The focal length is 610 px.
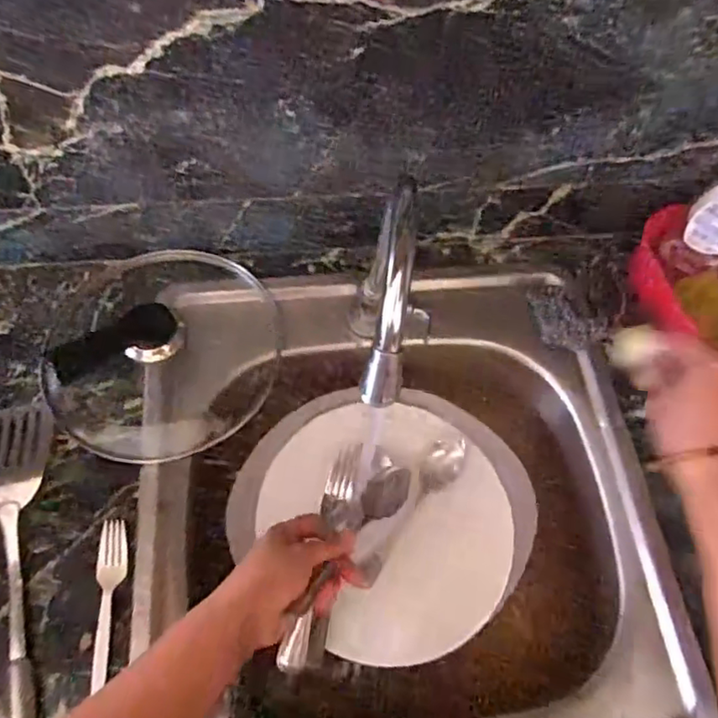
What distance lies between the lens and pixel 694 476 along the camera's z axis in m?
0.44

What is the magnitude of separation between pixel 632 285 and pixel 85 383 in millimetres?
614

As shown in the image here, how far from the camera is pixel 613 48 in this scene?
20.18 inches

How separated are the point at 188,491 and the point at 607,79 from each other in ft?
1.76

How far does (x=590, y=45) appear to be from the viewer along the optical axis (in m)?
0.51

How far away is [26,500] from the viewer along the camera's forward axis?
54.9cm

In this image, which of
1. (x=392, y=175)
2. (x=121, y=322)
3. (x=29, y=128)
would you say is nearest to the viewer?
(x=29, y=128)

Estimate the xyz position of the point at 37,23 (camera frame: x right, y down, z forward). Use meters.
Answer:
(-0.240, -0.250, 0.437)

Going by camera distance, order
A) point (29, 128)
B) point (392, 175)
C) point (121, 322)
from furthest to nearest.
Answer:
point (121, 322), point (392, 175), point (29, 128)

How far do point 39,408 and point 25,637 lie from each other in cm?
20.7

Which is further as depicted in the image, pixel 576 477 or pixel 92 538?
pixel 576 477

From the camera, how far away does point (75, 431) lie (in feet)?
1.99

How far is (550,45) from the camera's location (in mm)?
504

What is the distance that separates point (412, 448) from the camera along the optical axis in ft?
2.11

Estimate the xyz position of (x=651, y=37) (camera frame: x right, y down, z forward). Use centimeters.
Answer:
(24.3, -26.8, 51.0)

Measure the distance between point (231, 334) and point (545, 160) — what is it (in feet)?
1.23

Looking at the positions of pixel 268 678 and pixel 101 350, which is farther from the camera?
pixel 101 350

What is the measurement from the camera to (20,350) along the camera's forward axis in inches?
24.83

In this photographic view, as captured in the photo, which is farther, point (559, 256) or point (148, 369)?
point (559, 256)

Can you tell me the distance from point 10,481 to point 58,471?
0.04 metres

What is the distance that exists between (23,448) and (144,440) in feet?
0.38

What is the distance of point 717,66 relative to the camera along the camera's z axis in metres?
0.54

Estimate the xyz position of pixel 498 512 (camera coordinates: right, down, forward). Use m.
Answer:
(0.139, 0.152, 0.623)
